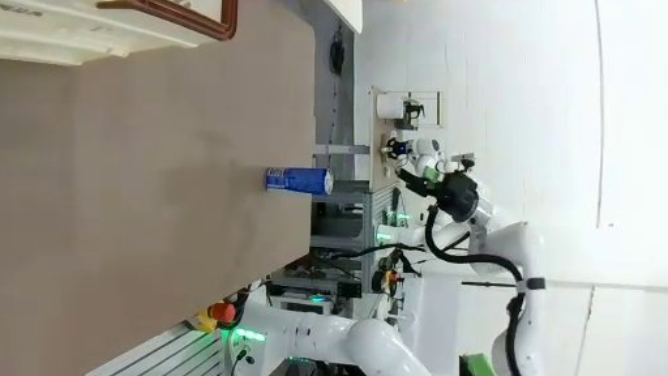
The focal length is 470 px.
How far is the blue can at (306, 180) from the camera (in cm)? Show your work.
Physical span ≈ 13.6 cm
Opposite edges: (266, 179), (332, 182)
Apparent span = √((332 - 266)² + (182 - 179)²) = 66 px
Distance from the camera = focal length × physical span / apparent span = 470 × 13.6 / 66 = 96.8 cm
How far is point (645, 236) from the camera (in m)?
3.497
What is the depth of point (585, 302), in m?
3.789
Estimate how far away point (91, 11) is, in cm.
26.2
